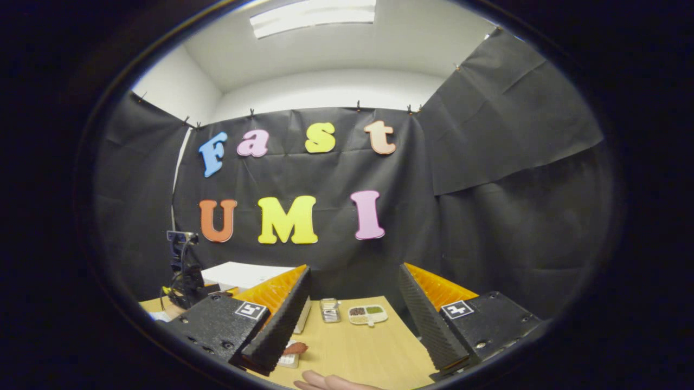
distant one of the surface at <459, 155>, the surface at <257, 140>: surface at <257, 140>
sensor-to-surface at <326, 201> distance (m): 0.968
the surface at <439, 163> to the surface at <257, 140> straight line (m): 1.207
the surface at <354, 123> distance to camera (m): 1.085
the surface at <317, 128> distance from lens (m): 1.054
